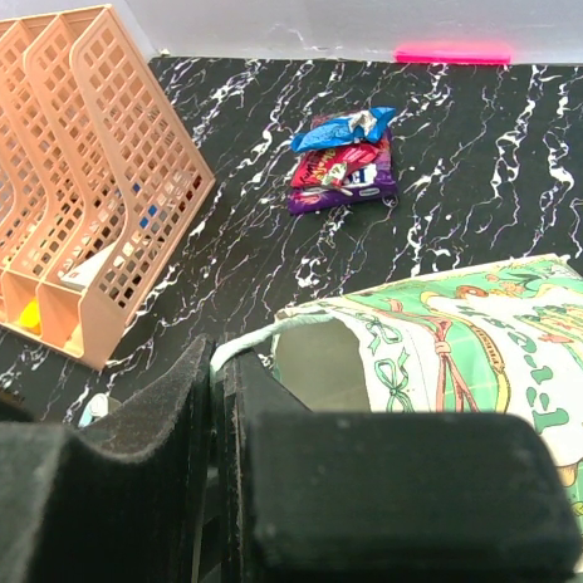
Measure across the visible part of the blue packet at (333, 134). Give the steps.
Actual size ~ 12.0 cm
Edge pixels: (290, 146), (390, 120)
Size in the image = sqrt((390 - 290)**2 + (146 - 120)**2) = 103 px
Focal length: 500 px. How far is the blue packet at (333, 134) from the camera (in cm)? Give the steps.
Depth = focal length * actual size / size in the image = 500 * 12.0 / 103 = 58.3 cm
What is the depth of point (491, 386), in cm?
21.9
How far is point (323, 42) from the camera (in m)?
0.788
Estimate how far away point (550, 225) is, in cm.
49.5
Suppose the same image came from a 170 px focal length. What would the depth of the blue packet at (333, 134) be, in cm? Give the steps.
Depth = focal length * actual size / size in the image = 170 * 12.0 / 103 = 19.8 cm
